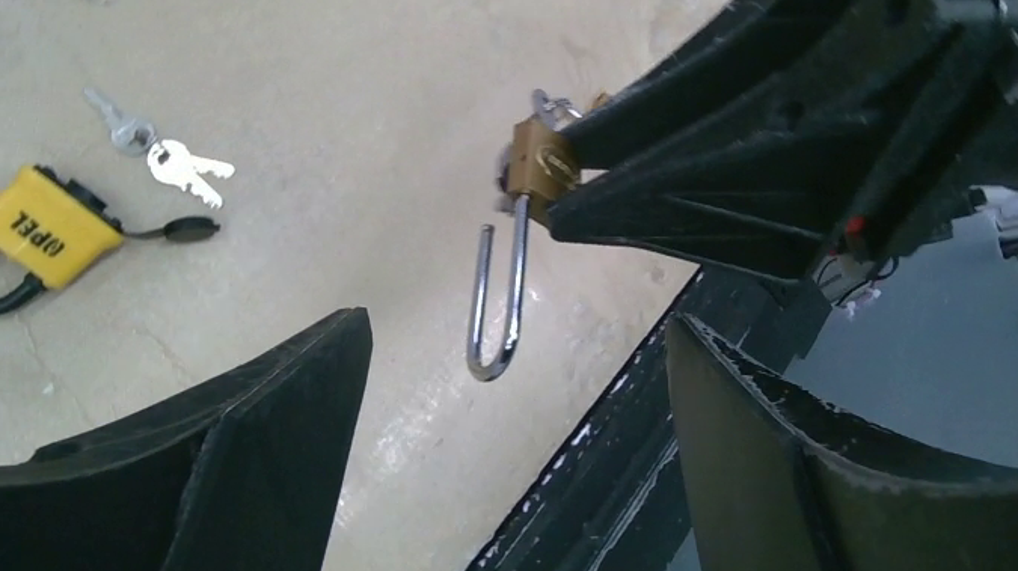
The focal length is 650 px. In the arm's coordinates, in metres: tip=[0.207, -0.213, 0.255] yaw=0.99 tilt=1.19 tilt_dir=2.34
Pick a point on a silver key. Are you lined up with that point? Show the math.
Silver key: at (178, 167)
Where the gripper would land if it went straight down: (315, 377)
Gap right in the picture: about -0.080 m
Gap up in the picture: about 0.102 m
Picture right, in the arm's axes = (cos(yaw), sin(yaw)) = (cos(0.99), sin(0.99)) = (0.549, 0.836)
Picture up, in the arm's axes = (-sin(yaw), cos(yaw)) = (-0.836, 0.549)
Move = gap right * picture right + gap up * picture up = -0.080 * (0.549, 0.836) + 0.102 * (-0.836, 0.549) = (-0.129, -0.011) m
Goal = tip + move = (0.207, -0.213) + (-0.129, -0.011) = (0.078, -0.224) m
Distance to move = sqrt((-0.129)^2 + (-0.011)^2) = 0.129 m
Lined up (within 0.02 m)? 0.129 >= 0.02, so no
